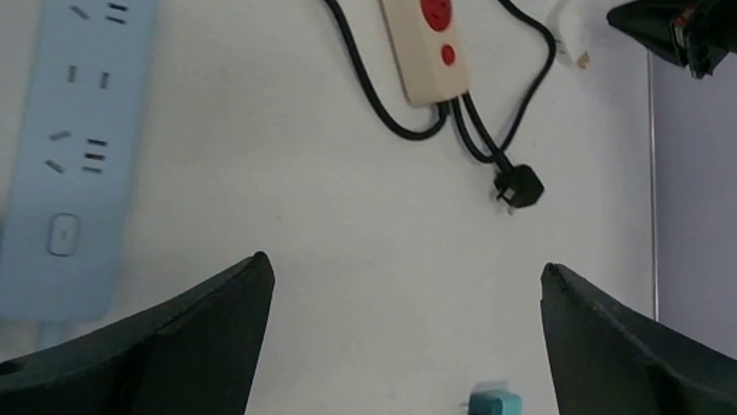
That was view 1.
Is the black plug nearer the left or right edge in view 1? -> right
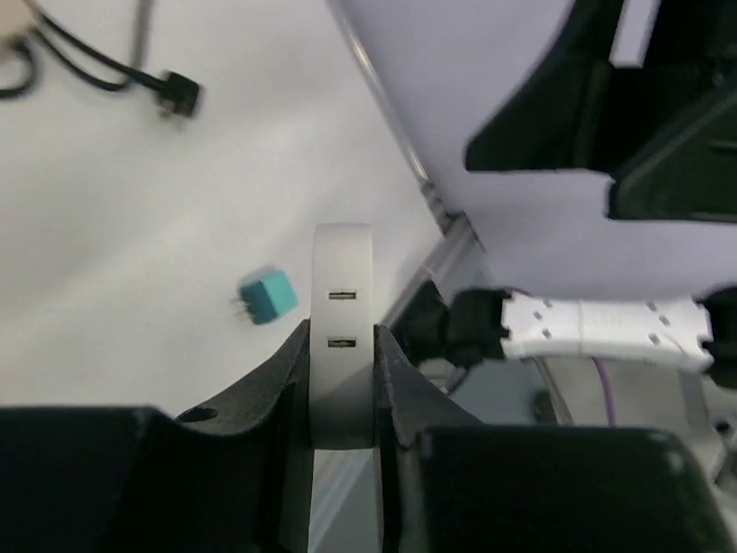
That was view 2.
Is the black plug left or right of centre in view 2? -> left
